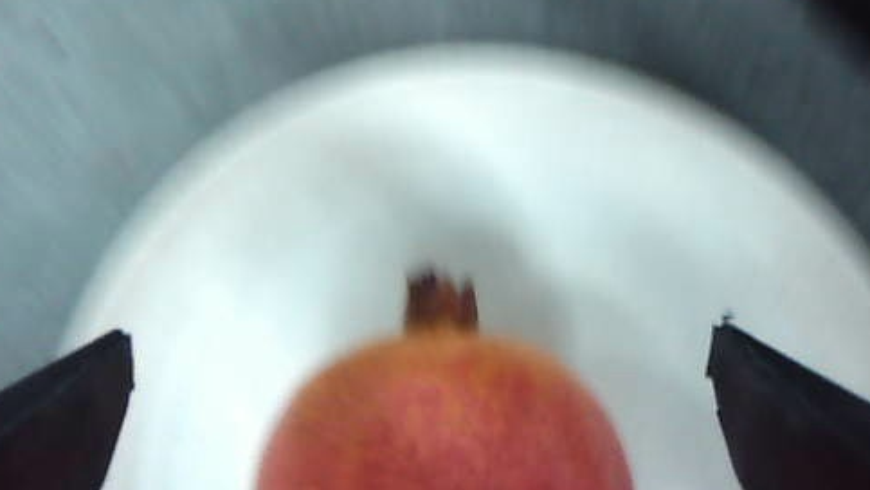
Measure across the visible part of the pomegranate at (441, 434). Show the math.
Actual size ≈ 6.5 cm
Edges: (274, 434), (615, 434)
Size in the image = 615 - 274 = 341 px
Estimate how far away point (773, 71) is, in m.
0.202
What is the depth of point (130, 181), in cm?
21.7
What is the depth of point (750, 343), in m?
0.114
